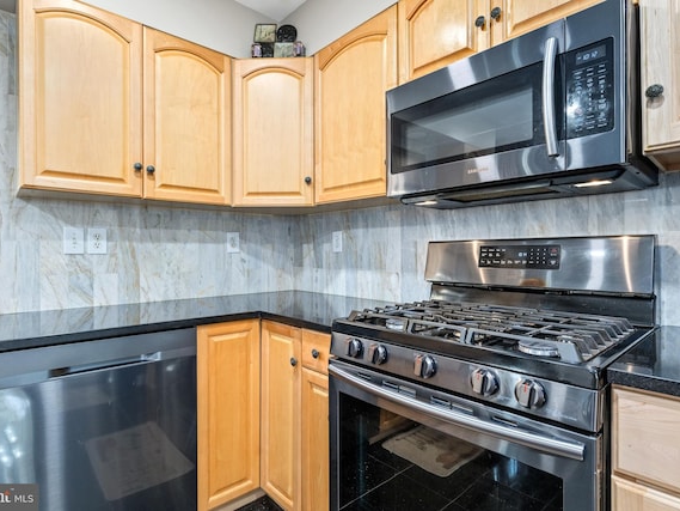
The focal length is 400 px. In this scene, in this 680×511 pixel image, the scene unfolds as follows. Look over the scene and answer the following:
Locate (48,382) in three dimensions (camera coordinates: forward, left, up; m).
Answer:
(1.28, 0.94, -0.41)

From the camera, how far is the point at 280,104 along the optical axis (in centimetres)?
195

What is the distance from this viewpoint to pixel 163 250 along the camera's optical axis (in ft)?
6.74

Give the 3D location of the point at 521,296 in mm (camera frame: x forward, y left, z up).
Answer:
(1456, -661, -148)

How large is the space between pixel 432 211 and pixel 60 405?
1.57 m

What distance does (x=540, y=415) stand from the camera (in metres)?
0.84

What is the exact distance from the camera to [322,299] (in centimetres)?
210

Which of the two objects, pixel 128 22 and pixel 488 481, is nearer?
pixel 488 481

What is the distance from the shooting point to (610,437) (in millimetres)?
805

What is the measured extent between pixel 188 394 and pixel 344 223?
114cm

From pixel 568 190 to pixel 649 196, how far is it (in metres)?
0.23

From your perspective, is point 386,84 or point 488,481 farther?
point 386,84

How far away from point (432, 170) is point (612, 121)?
53 centimetres

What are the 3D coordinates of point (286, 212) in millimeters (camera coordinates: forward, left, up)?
(2329, 314, 251)

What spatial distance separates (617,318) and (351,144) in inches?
45.4

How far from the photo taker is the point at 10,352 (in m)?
1.22

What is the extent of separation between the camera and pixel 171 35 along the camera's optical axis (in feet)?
5.78

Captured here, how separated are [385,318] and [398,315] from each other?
57 mm

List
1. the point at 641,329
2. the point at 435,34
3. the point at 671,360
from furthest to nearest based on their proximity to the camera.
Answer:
1. the point at 435,34
2. the point at 641,329
3. the point at 671,360

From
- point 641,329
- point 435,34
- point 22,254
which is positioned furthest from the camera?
point 22,254

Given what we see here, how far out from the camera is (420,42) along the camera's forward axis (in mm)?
1462

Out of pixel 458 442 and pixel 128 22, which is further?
pixel 128 22

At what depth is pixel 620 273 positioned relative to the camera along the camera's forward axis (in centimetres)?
124
